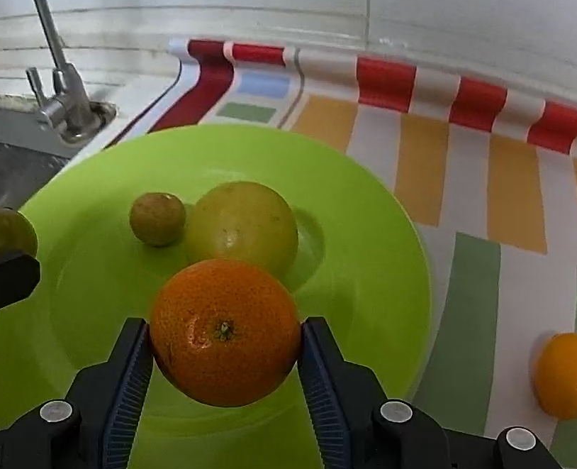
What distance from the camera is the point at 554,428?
0.498 ft

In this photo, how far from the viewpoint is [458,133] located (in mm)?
290

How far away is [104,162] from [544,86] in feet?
1.00

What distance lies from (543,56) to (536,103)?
0.04 meters

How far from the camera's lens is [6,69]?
41.2 cm

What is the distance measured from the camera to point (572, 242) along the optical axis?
0.729 ft

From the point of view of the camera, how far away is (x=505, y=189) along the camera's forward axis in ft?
0.83

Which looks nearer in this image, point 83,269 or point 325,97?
point 83,269

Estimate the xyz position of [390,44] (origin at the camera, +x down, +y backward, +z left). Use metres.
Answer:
(-0.137, -0.295, -0.079)

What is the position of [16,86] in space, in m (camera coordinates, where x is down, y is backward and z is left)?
(-0.159, -0.384, 0.289)

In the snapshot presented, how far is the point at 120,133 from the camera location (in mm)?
303

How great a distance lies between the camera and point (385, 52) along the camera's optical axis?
0.951 feet

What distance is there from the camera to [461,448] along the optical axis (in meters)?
0.07

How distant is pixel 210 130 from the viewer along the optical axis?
0.26 m

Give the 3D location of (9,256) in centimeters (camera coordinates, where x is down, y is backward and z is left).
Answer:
(0.9, -12.8, 9.5)

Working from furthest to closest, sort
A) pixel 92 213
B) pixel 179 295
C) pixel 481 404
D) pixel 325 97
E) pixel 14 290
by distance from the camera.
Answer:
pixel 325 97 → pixel 92 213 → pixel 481 404 → pixel 14 290 → pixel 179 295

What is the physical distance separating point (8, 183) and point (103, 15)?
0.18 meters

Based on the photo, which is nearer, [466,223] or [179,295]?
[179,295]

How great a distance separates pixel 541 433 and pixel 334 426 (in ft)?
0.44

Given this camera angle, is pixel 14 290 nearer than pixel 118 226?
Yes

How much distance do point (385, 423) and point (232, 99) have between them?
294 millimetres

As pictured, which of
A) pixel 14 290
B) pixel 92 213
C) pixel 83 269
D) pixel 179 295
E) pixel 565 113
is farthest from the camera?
pixel 565 113

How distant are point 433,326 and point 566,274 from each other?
0.09 metres
